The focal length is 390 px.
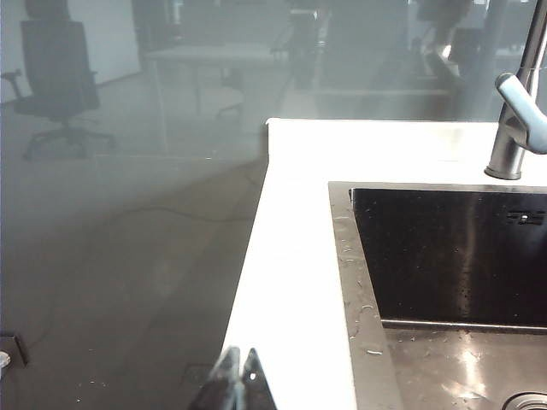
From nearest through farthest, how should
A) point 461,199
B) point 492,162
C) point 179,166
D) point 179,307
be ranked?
point 461,199
point 492,162
point 179,166
point 179,307

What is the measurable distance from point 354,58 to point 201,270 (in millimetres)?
449

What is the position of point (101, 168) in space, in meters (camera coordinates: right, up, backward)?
(-0.296, 0.062, -0.643)

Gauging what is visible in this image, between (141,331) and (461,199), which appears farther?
(141,331)

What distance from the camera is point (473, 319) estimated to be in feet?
1.75

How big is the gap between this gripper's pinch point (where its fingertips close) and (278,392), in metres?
0.12

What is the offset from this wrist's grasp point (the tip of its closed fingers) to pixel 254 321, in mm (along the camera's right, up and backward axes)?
(-8, -36, -153)

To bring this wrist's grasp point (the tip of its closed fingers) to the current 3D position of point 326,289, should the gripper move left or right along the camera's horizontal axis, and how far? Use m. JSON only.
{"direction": "right", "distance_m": 0.043}

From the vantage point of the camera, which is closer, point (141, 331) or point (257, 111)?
point (257, 111)

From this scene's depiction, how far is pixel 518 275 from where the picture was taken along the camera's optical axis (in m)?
0.50

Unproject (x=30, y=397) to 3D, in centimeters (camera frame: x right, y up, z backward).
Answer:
(-56.6, -43.4, -87.5)

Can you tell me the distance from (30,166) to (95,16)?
271mm

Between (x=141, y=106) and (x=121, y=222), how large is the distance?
21.1cm

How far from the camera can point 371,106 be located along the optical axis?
1.957 ft

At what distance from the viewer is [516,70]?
0.57 m

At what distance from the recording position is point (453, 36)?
551mm

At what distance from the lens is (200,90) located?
58.8cm

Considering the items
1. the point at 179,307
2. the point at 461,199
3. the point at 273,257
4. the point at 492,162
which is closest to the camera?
the point at 273,257

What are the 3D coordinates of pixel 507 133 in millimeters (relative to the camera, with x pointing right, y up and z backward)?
(294, 94, -506)

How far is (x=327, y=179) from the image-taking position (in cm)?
51.6

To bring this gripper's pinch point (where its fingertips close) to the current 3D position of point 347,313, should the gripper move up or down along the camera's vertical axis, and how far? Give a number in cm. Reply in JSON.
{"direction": "down", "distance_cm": 3.4}

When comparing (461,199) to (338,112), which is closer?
(461,199)

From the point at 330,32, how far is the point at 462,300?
0.41 meters

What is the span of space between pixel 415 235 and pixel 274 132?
26.5 centimetres

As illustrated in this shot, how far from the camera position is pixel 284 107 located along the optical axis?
1.964 ft

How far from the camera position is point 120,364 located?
0.82 m

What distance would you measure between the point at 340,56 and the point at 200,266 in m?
0.43
